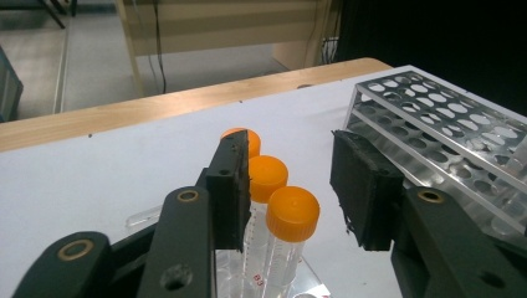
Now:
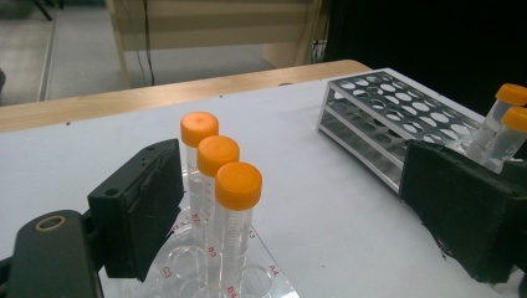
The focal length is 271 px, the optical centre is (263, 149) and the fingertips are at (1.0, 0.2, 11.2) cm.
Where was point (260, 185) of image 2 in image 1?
[317, 214]
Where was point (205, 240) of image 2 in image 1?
[247, 265]
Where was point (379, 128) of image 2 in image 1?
[412, 132]
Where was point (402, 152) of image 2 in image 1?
[439, 157]
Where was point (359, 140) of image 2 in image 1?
[386, 143]
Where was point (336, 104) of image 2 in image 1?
[363, 107]
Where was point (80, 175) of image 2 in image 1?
[105, 190]
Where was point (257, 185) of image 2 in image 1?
[315, 215]
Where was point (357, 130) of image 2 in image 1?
[388, 135]
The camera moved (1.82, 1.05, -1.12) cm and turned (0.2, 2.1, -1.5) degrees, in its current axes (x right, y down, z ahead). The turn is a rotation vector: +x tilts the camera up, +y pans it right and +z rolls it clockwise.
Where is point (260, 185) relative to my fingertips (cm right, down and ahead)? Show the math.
In image 1: (317, 214)
Lens distortion: small
Corrected for the turn = (317, 214) rotated by (-0.2, -2.1, 1.5) degrees = (305, 216)
Shift in x = 305 - 260 = 45 px
Pixels from centre = 305 - 263 = 42 px
Depth = (focal length * move right - pixels from centre * move ahead) / shift = (271 * 1.82 - 42 * (-1.12)) / 45 = (493.22 - (-47.04)) / 45 = 540.26 / 45 = 12.0 cm
Right of the camera = (x - centre x) * depth / focal length = (260 - 263) * 12.0 / 271 = -0.1 cm
Down from the camera = (y - centre y) * depth / focal length = (185 - 149) * 12.0 / 271 = 1.6 cm
Offset = (right, down, depth) - fingertips = (-0.1, 1.6, 12.0) - (1.0, 0.2, 11.2) = (-1.1, 1.4, 0.8) cm
Between the fingers? maybe
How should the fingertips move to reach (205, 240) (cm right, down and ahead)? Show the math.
In image 1: (247, 265)
Lens distortion: small
Corrected for the turn = (247, 265) rotated by (-0.2, -2.1, 1.5) degrees = (234, 266)
Shift in x = 234 - 205 = 29 px
Pixels from centre = 234 - 263 = -29 px
Depth = (focal length * move right - pixels from centre * move ahead) / shift = (271 * 1.82 - (-29) * (-1.12)) / 29 = (493.22 - 32.48) / 29 = 460.74 / 29 = 15.9 cm
Right of the camera = (x - centre x) * depth / focal length = (205 - 263) * 15.9 / 271 = -3.4 cm
Down from the camera = (y - centre y) * depth / focal length = (240 - 149) * 15.9 / 271 = 5.3 cm
Offset = (right, down, depth) - fingertips = (-3.4, 5.3, 15.9) - (1.0, 0.2, 11.2) = (-4.4, 5.1, 4.7) cm
Between the fingers? no
